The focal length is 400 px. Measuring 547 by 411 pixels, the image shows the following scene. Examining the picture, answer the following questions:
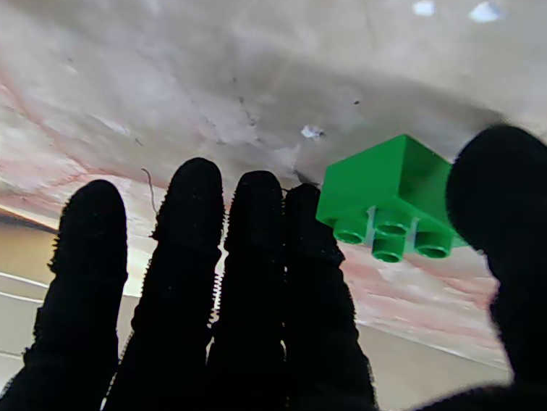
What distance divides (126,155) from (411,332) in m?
0.281

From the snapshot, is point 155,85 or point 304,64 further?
point 155,85

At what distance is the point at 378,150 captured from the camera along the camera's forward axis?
0.112 meters

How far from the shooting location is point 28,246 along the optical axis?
0.335 meters

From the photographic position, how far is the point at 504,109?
9.4 cm

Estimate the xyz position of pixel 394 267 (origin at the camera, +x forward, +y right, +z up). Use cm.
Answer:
(20.9, 6.1, -3.1)

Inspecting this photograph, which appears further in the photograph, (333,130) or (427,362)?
(427,362)

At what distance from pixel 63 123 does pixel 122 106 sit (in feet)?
0.139

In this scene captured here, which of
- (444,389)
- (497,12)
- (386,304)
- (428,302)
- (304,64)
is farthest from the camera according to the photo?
(444,389)

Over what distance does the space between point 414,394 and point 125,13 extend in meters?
0.354

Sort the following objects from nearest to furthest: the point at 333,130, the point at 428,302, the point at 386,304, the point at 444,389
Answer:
1. the point at 333,130
2. the point at 428,302
3. the point at 386,304
4. the point at 444,389

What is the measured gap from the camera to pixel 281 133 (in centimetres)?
12.5

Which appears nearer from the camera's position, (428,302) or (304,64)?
(304,64)

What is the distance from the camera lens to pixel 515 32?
7.6 cm

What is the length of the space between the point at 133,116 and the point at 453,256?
0.473 feet

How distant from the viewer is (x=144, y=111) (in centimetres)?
13.3

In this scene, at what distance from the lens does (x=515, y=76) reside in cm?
8.5

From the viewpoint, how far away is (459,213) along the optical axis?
8.1cm

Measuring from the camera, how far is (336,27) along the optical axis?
0.275ft

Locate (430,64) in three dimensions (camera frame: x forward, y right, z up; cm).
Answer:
(8.7, 3.3, 3.0)

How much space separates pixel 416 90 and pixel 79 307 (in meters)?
0.097

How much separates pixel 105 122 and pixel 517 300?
139mm

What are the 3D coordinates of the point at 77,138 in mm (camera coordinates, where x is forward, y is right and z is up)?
(167, -87, 30)
